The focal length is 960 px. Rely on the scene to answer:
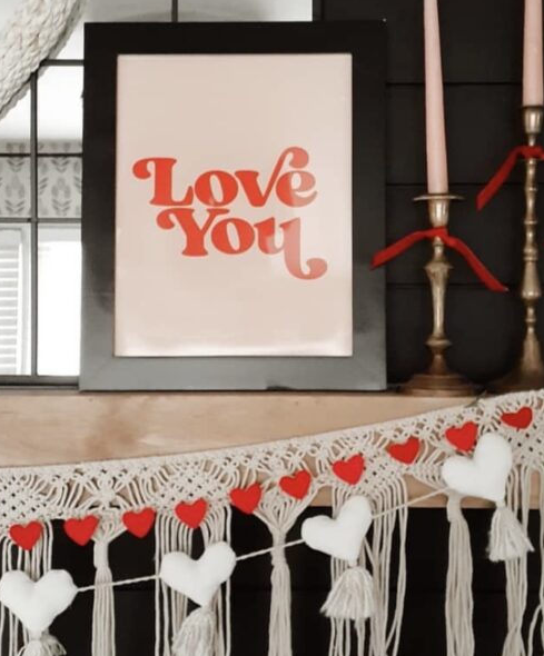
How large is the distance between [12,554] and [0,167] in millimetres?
530

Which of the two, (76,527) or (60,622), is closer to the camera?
(76,527)

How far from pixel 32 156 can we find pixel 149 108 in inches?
8.3

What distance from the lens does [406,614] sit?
1.36m

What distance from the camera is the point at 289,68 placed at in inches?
47.7

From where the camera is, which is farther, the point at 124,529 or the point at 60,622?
the point at 60,622

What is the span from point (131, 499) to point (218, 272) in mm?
296

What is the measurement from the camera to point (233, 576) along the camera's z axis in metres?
1.37

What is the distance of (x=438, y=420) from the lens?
44.0 inches

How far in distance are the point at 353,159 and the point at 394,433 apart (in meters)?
0.35

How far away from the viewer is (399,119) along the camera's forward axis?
1.31 m

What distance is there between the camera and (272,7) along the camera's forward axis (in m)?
1.32

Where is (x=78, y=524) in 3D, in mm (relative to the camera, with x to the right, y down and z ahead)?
(-223, 226, 1123)

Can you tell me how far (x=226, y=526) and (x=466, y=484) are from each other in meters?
0.29

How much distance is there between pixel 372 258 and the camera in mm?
1204

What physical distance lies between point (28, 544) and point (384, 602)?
1.42 ft

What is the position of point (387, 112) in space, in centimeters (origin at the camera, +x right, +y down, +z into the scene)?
(16, -30, 131)

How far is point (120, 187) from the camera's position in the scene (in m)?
1.21

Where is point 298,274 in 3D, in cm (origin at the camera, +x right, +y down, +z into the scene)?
(3, -7, 121)

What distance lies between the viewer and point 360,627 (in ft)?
3.86

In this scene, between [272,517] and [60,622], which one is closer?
[272,517]
